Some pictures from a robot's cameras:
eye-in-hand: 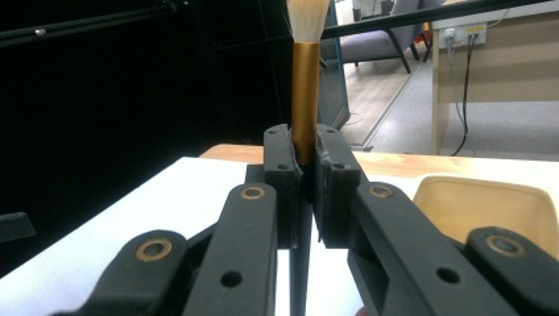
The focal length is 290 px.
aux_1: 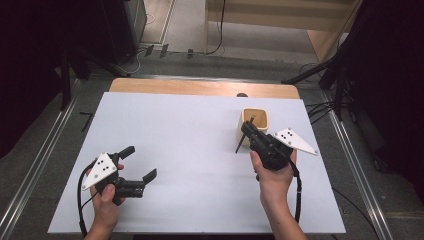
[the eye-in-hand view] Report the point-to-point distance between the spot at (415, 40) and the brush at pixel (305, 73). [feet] 13.4
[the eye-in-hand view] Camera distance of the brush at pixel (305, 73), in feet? 0.3
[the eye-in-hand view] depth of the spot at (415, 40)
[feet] 11.6
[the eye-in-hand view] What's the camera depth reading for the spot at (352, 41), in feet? 10.2
